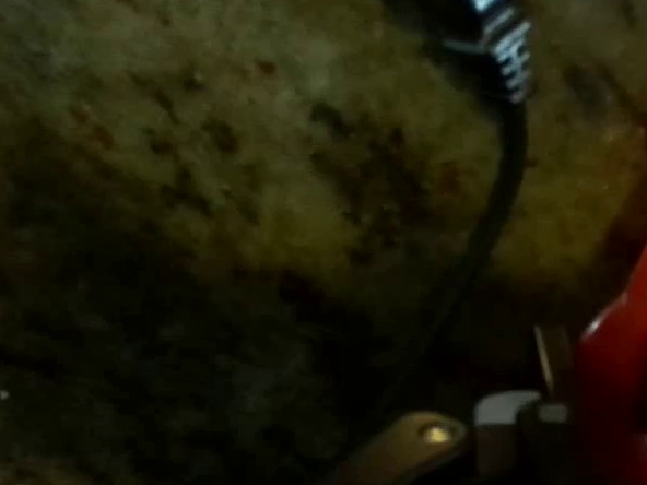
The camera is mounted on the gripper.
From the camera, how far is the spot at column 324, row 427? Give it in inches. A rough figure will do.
8
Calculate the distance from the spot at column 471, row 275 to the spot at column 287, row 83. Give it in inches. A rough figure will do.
2
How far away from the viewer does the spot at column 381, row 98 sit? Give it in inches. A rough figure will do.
7
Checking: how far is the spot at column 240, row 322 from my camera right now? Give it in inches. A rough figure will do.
7
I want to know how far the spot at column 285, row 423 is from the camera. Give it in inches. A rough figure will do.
8
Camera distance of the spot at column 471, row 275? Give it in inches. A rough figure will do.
7
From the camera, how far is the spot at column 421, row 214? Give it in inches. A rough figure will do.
7
